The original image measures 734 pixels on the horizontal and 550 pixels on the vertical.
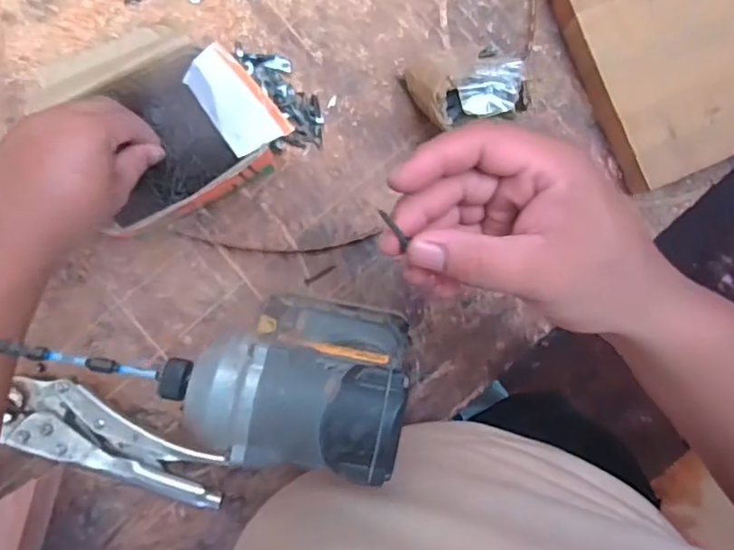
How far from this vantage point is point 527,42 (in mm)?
508

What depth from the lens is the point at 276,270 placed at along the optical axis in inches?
20.76

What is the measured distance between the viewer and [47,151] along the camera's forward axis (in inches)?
15.34

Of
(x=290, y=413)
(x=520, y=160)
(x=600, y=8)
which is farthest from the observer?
(x=600, y=8)

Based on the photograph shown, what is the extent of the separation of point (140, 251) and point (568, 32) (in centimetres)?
40.8

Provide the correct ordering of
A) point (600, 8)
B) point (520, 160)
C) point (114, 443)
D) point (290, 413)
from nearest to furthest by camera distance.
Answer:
point (520, 160) < point (290, 413) < point (600, 8) < point (114, 443)

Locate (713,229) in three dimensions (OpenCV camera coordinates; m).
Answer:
(0.822, -0.110, 1.343)

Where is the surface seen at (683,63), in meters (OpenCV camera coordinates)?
(0.268, -0.179, 0.472)

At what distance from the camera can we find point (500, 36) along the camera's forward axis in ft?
1.679

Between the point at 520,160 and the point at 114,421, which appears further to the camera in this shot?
the point at 114,421

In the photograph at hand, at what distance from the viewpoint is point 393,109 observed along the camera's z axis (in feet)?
1.699

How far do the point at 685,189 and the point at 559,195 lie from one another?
33.9cm

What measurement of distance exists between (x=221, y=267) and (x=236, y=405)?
259 mm

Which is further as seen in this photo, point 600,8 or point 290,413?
point 600,8

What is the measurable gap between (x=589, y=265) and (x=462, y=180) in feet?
0.215

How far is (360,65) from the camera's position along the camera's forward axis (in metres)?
0.519

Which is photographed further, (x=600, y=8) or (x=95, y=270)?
(x=95, y=270)

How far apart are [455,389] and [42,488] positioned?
33.4 cm

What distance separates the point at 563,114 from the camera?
51.2cm

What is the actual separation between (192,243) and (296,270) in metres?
0.088

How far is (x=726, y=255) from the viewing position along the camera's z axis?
4.418 ft

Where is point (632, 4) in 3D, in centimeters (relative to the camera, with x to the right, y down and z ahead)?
(22.2, -22.6, 46.8)

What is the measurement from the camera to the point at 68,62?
517 mm
